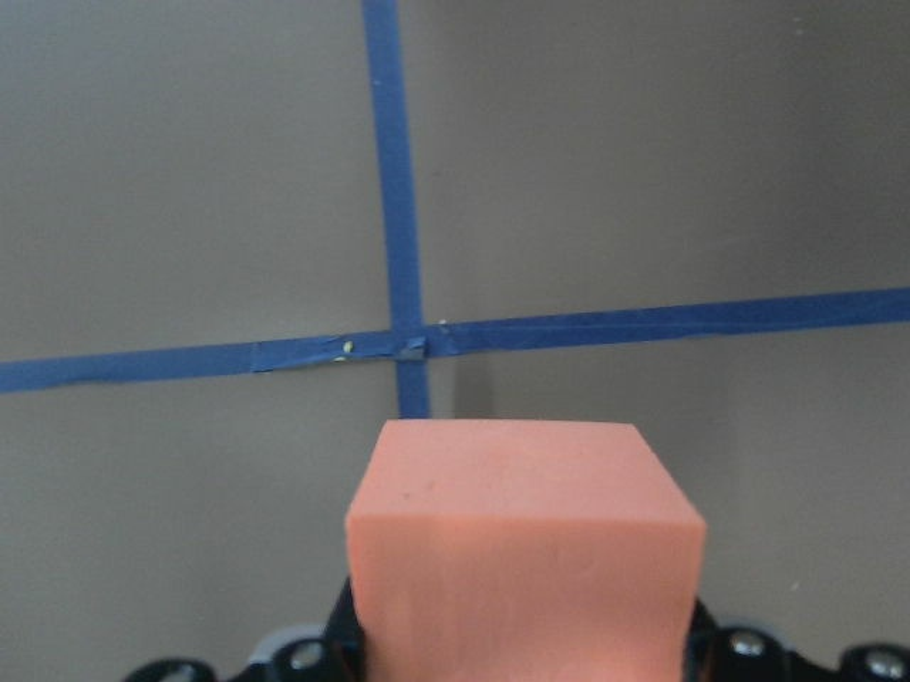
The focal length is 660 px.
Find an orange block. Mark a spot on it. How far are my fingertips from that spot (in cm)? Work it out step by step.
Where the fingertips would meet: pixel (507, 581), depth ≈ 16.0 cm
Orange block: pixel (522, 550), depth ≈ 11.4 cm
Ahead = object depth − fingertip depth = 11.4 − 16.0 = -4.6 cm
Right of the fingertips ≈ -0.1 cm
Down from the fingertips ≈ -2.2 cm
Straight-line distance = √(ahead² + right² + down²) = √((-4.6)² + (-0.1)² + (-2.2)²) = 5.1 cm
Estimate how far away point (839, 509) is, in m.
0.198
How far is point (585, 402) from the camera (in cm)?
20.1
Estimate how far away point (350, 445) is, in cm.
20.9
